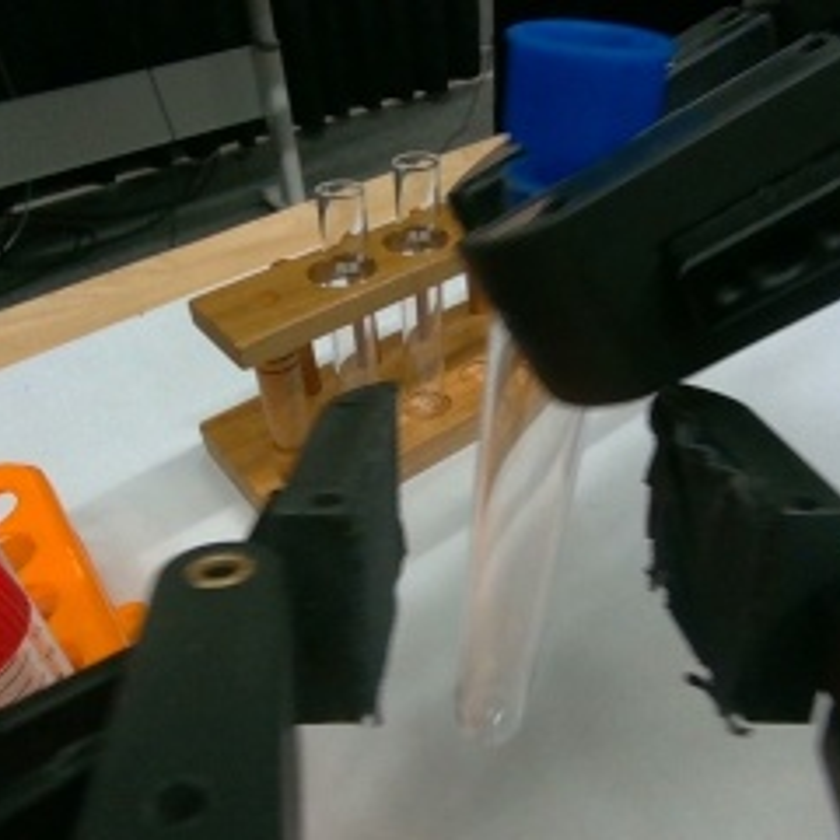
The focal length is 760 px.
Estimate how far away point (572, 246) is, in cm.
7.1
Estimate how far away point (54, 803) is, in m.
0.06
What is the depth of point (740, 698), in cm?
7.7
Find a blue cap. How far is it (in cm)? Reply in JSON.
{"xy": [589, 68], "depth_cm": 7.0}
